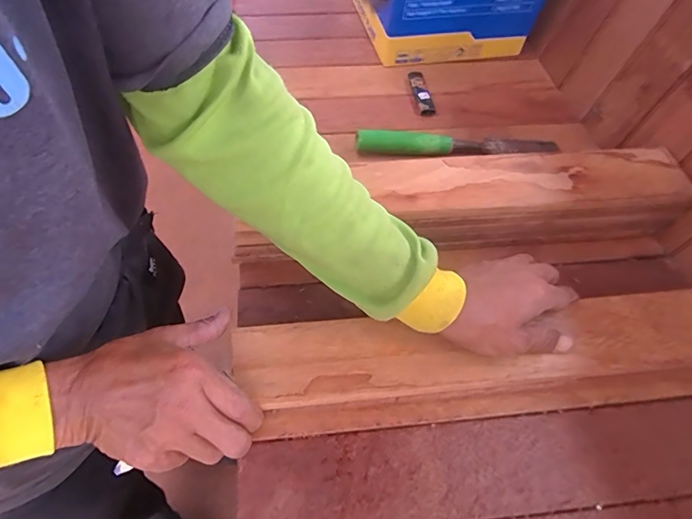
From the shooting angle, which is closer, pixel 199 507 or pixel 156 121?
pixel 156 121

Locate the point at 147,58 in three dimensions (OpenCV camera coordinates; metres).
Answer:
(-0.104, -0.105, 0.230)

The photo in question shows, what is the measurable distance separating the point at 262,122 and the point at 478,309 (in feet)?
0.656

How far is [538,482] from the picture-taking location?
13.39 inches

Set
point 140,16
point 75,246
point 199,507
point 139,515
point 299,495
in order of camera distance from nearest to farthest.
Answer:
point 140,16, point 75,246, point 299,495, point 139,515, point 199,507

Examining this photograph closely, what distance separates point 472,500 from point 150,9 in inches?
14.30

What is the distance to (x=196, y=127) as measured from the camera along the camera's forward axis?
258 mm

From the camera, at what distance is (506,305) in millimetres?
334

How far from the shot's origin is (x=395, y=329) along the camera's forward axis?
374 millimetres

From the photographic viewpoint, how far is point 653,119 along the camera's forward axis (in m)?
0.486

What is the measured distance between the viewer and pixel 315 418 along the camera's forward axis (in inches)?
13.69

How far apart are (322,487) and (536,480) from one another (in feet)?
0.511

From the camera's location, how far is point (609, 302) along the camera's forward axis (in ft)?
1.321

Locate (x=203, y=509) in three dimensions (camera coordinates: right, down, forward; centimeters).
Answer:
(-31.8, 55.3, 99.3)

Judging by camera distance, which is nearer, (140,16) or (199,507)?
(140,16)

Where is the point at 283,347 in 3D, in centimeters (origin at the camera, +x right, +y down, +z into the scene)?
(-4.9, 6.9, 35.3)

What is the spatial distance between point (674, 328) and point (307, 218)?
32.6 cm

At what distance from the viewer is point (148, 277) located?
0.489 meters

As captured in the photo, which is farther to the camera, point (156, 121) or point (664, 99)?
point (664, 99)

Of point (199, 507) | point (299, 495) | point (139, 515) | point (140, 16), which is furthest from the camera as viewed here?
point (199, 507)

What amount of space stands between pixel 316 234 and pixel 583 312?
0.249m

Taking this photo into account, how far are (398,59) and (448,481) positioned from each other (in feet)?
1.671

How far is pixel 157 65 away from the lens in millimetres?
232
